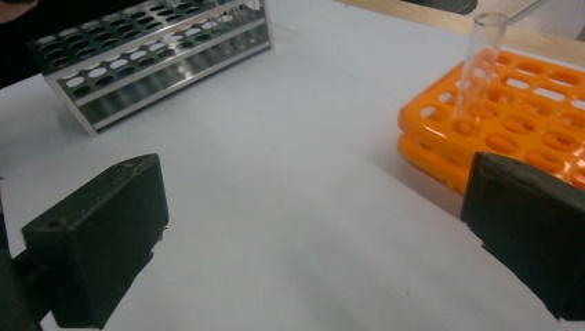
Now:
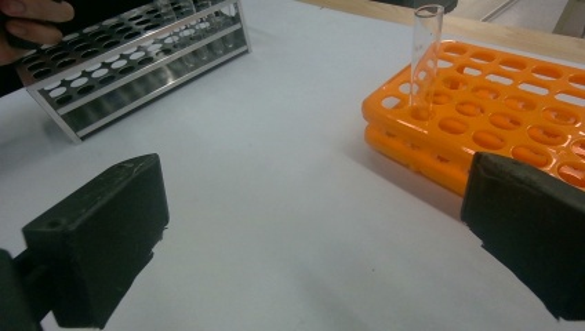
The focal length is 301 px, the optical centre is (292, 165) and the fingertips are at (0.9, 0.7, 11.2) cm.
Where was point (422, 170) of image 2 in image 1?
[460, 187]
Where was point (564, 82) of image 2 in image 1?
out of view
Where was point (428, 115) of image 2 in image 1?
[471, 129]
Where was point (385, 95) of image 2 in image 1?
[424, 105]
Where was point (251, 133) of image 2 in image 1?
[273, 135]
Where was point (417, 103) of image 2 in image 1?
[460, 115]
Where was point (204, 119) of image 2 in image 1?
[224, 117]
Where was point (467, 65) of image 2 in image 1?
[511, 76]
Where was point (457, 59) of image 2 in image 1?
[501, 70]
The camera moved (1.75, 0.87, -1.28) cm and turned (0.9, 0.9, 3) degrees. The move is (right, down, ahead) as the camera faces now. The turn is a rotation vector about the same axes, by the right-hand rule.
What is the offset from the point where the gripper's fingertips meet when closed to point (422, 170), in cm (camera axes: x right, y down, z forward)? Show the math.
Same point in image 1: (460, 187)
Lens distortion: small
With the camera's turn undone = (460, 187) rotated by (-0.9, -0.9, -3) degrees = (455, 183)
Disparity in x = 455 - 422 = 33 px
Pixels from centre = 455 - 292 = 163 px
Depth = (focal length × move right - pixels from centre × move ahead) / disparity = (301 × 1.75 - 163 × (-1.28)) / 33 = (526.75 - (-208.64)) / 33 = 735.39 / 33 = 22.3 cm
Right of the camera = (x - centre x) × depth / focal length = (422 - 292) × 22.3 / 301 = 9.6 cm
Down from the camera = (y - centre y) × depth / focal length = (170 - 165) × 22.3 / 301 = 0.4 cm
From the fingertips = (right, down, depth) - fingertips = (9.6, 0.4, 22.3) - (0.9, 0.7, 11.2) = (8.7, -0.3, 11.1) cm
Between the fingers? no
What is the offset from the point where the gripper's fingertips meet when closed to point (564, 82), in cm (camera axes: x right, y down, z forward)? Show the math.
Same point in image 1: out of view, so can't triangulate
Depth by eye ≈ 20.8 cm
Right of the camera ≈ 19.0 cm
Down from the camera ≈ -5.8 cm
From the fingertips = (right, down, depth) - fingertips = (19.0, -5.8, 20.8) - (0.9, 0.7, 11.2) = (18.1, -6.5, 9.6) cm
Between the fingers? no
